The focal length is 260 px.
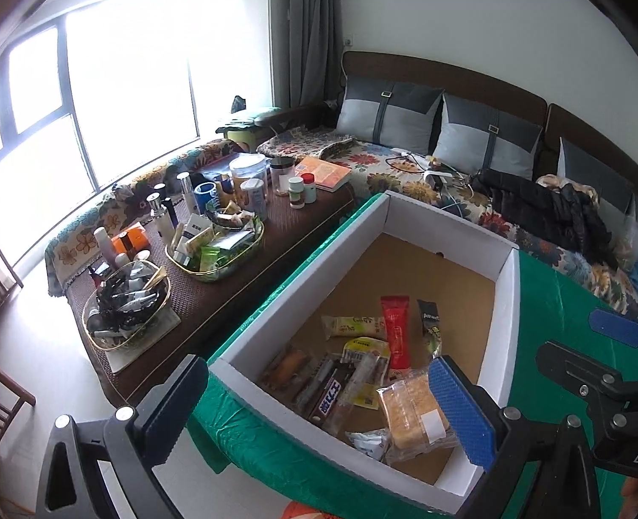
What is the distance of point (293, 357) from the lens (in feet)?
1.186

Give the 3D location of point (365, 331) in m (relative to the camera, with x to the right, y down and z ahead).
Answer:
(0.073, 0.111, 0.392)

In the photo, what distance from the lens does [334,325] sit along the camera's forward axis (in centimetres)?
40.4

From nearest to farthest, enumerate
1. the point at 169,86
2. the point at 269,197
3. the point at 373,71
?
the point at 269,197
the point at 373,71
the point at 169,86

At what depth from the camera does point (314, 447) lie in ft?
0.650

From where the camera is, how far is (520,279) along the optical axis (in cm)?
49.1

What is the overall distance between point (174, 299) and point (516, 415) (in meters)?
0.639

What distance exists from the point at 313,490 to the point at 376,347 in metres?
0.224

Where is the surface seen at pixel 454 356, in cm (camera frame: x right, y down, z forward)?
(22.4, 15.4, 36.7)

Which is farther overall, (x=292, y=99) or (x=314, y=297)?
(x=292, y=99)

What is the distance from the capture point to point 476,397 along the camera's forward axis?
7.3 centimetres

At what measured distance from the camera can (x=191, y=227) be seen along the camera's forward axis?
61.7cm

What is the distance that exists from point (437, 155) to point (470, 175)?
24.6 cm

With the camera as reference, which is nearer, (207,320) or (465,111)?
(207,320)

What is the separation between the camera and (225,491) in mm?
673

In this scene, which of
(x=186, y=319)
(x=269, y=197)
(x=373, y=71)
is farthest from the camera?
(x=373, y=71)

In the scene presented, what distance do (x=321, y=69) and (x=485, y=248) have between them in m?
1.582

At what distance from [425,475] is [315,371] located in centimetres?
22.0

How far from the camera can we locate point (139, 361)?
42.5 centimetres

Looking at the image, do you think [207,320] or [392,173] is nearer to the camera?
[207,320]

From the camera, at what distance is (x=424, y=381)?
0.900 feet

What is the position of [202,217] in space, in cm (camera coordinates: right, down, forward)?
(-30.1, -11.5, 63.1)

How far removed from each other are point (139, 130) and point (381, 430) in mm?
3093
